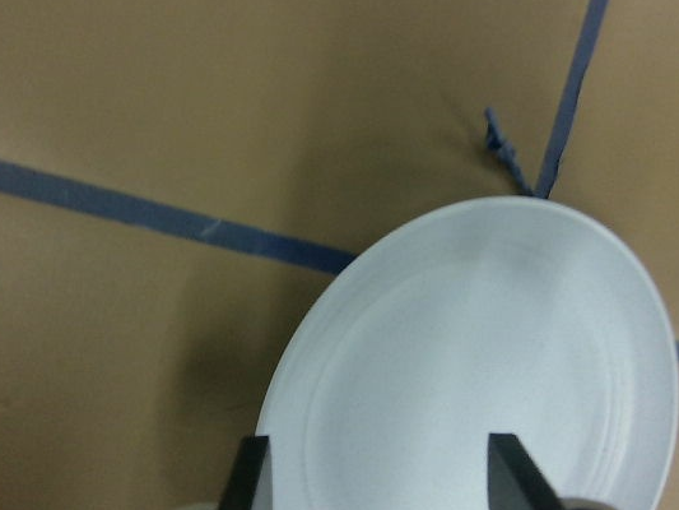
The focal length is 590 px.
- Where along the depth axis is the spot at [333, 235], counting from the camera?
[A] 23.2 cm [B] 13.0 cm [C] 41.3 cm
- A
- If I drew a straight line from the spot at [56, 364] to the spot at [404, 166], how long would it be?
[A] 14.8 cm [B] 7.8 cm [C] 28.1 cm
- A
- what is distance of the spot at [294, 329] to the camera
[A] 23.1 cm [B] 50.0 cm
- A
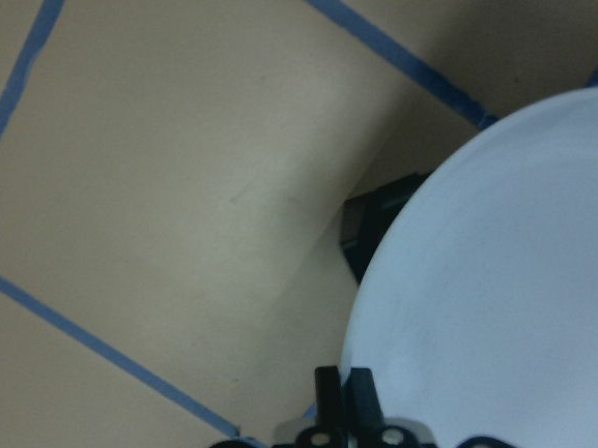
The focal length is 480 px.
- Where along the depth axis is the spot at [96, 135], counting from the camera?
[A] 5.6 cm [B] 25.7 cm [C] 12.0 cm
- B
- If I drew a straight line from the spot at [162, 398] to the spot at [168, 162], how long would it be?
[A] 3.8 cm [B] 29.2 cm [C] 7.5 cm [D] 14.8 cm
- D
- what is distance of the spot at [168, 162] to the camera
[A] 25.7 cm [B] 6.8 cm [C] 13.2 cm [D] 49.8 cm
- A
